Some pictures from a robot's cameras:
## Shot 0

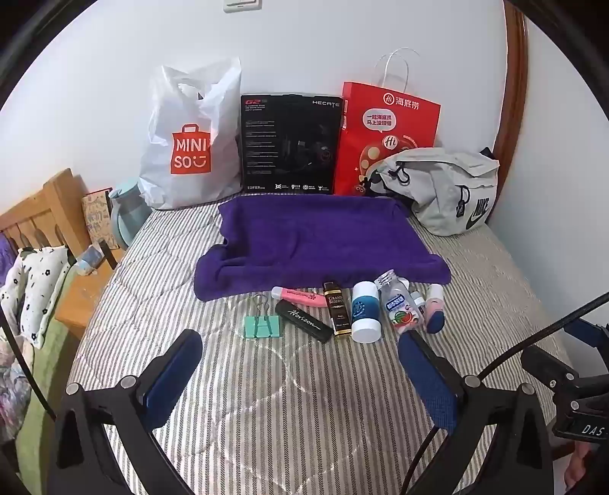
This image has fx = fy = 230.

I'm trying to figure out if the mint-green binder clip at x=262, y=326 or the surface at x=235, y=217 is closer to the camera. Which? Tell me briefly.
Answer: The mint-green binder clip at x=262, y=326, I think.
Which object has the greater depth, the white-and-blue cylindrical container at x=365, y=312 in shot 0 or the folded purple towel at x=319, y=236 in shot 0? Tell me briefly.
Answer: The folded purple towel lies farther out.
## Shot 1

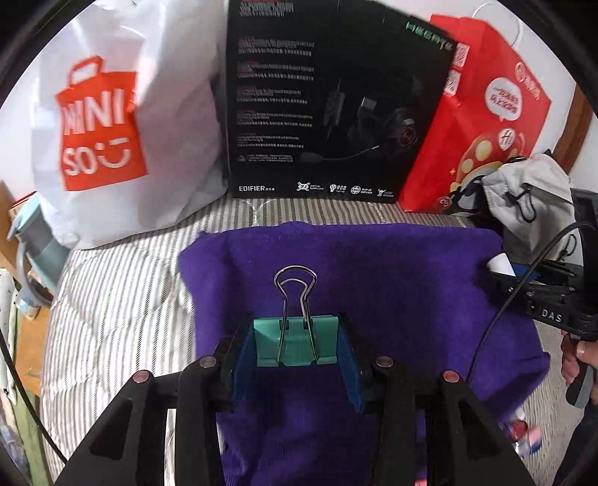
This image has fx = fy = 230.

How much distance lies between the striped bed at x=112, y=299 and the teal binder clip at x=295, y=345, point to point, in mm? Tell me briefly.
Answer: The distance is about 187 mm.
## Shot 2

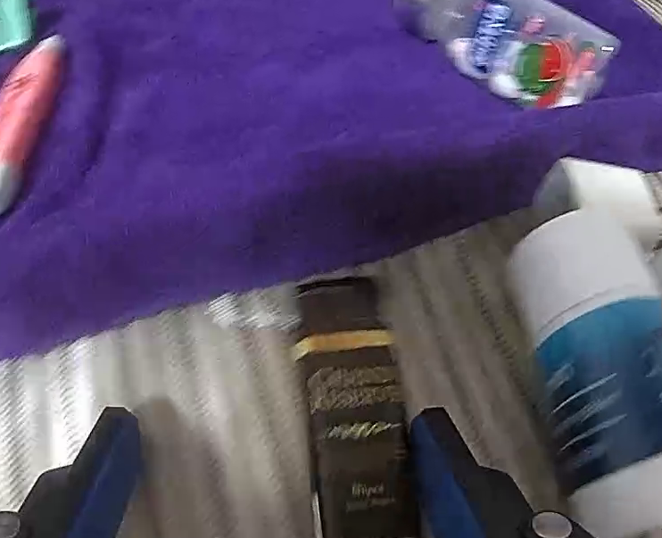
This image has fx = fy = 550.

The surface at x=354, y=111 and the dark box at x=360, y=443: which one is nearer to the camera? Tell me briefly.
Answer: The dark box at x=360, y=443 is closer.
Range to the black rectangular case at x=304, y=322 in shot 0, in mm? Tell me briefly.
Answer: Its depth is about 280 mm.
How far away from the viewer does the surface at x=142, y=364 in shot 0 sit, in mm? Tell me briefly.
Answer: Somewhere near 224 mm.
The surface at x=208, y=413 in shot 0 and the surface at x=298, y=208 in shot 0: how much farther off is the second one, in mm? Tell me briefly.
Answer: About 264 mm further away.
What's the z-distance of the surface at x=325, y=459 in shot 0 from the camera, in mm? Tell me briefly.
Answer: Approximately 168 mm.
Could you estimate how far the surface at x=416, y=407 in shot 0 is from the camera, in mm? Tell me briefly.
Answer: The surface at x=416, y=407 in shot 0 sits about 204 mm away.
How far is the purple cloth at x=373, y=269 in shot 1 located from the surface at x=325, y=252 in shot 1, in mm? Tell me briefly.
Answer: Roughly 50 mm.
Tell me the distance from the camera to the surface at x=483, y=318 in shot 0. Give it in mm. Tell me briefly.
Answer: Estimated at 295 mm.
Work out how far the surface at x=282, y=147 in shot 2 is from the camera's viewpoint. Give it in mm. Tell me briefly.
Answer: 166 mm or so.
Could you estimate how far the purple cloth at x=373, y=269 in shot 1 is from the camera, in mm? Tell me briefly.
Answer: 207 mm from the camera.
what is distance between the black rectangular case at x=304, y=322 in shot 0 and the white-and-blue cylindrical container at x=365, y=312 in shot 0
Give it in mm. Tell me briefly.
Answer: The distance is about 75 mm.
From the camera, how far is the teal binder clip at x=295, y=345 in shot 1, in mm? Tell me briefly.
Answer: Looks like 112 mm.
